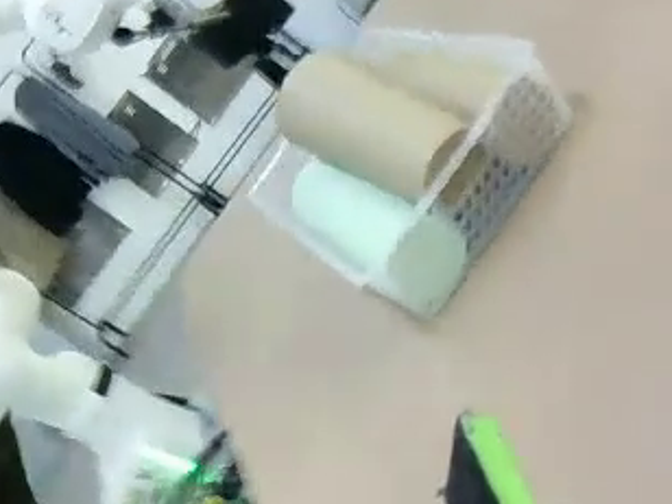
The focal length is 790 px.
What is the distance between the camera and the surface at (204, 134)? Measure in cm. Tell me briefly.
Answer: I'd say 401.6 cm.
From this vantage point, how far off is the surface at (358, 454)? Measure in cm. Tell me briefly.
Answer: 55.6 cm from the camera.
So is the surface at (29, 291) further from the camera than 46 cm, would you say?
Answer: Yes.
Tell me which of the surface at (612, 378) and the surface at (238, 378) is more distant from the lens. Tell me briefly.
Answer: Farther: the surface at (238, 378)
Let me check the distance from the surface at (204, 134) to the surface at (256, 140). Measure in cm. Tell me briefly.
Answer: Approximately 27.7 cm.
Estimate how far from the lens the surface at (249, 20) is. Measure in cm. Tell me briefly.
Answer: Looks like 68.1 cm.
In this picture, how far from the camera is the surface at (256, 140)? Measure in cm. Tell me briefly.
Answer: It's 409.5 cm away.
